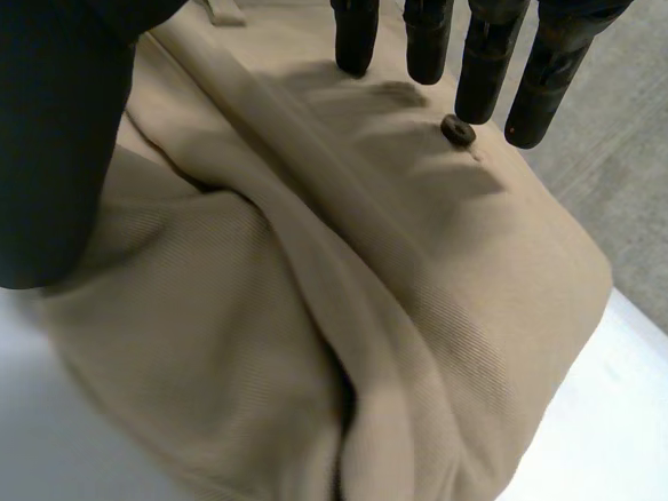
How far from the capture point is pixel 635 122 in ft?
1.92

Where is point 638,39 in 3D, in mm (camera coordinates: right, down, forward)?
(401, -278, 582)

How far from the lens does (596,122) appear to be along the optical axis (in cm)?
61.4

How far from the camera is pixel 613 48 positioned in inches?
23.62

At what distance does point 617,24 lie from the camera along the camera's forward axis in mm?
598

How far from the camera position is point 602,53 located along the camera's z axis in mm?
609

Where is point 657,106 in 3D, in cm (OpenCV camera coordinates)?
(41.6, -18.5, 57.0)

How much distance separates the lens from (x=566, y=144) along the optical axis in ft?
2.10

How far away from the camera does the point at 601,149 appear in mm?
611

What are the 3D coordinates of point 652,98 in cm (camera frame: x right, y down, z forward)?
(41.2, -19.6, 57.2)

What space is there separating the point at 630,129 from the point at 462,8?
0.33m

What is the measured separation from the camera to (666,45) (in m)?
0.56

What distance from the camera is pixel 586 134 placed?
62.2 centimetres

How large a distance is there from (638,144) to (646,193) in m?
0.07
